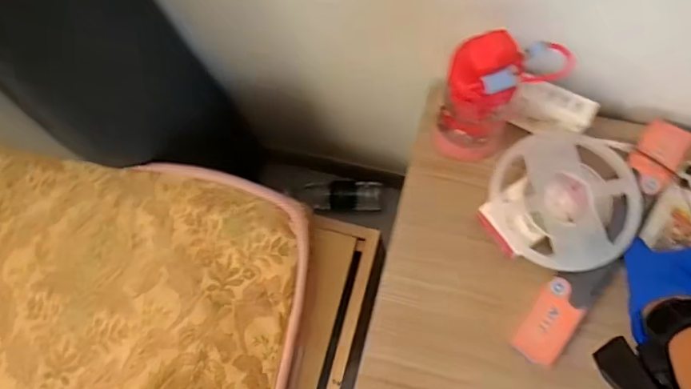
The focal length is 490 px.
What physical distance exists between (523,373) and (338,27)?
1.702 feet

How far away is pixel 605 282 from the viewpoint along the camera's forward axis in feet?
1.706

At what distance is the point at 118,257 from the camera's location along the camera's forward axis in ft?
2.136

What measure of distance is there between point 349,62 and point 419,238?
31.7cm

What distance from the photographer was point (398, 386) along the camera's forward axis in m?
0.539

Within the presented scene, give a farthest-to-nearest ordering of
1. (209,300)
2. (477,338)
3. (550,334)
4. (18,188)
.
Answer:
(18,188), (209,300), (477,338), (550,334)

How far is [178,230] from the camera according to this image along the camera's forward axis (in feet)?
2.127

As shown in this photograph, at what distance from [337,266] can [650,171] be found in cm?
41.6

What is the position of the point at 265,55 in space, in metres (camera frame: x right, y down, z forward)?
(-0.121, -0.210, 0.741)

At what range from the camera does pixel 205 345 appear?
2.014 feet

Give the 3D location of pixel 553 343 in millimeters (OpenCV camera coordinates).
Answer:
(212, 152, 498)

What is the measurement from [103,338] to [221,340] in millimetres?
151

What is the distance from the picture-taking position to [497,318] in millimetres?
554

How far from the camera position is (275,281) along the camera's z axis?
2.067ft

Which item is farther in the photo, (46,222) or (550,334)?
(46,222)

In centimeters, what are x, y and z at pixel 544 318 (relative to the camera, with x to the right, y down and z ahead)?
(20.6, 12.9, 50.5)

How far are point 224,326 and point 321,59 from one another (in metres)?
0.409

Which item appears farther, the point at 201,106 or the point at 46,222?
the point at 201,106

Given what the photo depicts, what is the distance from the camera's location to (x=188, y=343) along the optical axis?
24.06 inches

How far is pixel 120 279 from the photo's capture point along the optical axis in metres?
0.639

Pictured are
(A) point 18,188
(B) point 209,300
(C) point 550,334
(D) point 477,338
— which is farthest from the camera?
(A) point 18,188

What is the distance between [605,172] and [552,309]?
0.165m

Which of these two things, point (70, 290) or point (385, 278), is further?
point (70, 290)
